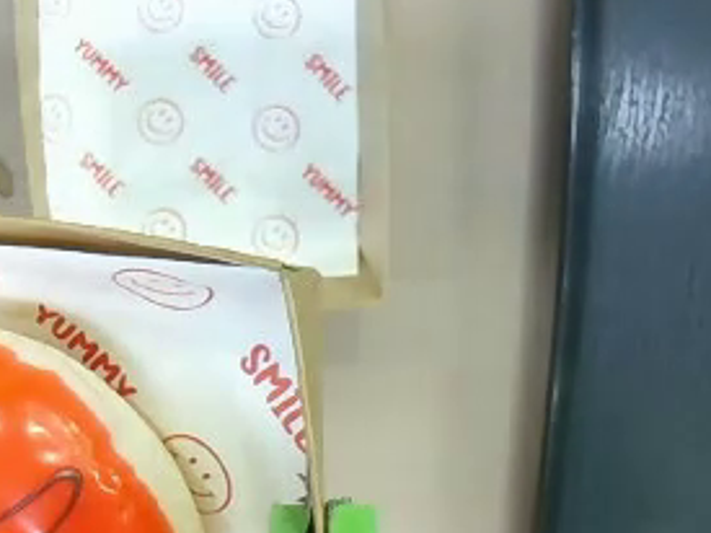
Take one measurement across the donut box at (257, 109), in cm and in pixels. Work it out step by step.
Physical size: about 14.4 cm
Edge pixels: (23, 113), (385, 107)
Apparent size = sqrt((385 - 23)^2 + (113 - 107)^2) = 362 px
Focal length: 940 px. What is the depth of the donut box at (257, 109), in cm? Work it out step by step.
Depth = focal length * physical size / apparent size = 940 * 14.4 / 362 = 37.4 cm
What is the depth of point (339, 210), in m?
0.37
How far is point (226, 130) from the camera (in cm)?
36.2
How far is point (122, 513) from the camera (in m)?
0.14
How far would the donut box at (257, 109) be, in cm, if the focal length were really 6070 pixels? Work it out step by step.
Depth = focal length * physical size / apparent size = 6070 * 14.4 / 362 = 241.5 cm
